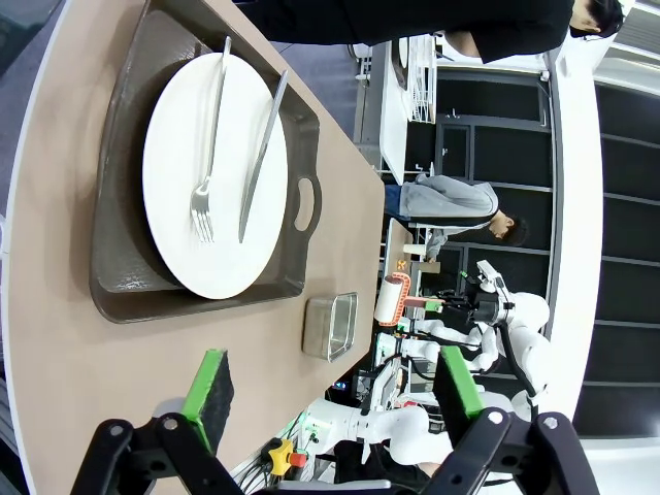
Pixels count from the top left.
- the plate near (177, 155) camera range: 306 mm
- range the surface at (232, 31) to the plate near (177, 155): 147 mm
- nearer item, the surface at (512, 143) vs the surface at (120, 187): the surface at (120, 187)
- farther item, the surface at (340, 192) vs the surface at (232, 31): the surface at (340, 192)
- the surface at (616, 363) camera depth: 3299 mm
